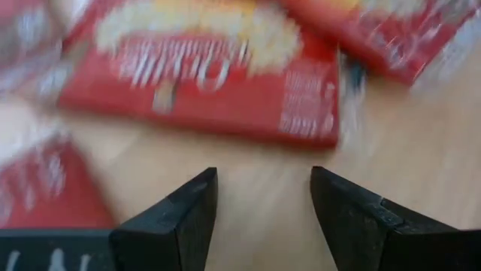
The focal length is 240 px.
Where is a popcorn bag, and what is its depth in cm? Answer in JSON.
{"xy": [207, 65], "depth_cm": 11.9}
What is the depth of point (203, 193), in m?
0.08
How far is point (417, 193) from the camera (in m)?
0.10
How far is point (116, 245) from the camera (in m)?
0.04
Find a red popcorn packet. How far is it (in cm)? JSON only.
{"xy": [411, 37], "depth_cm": 12.6}
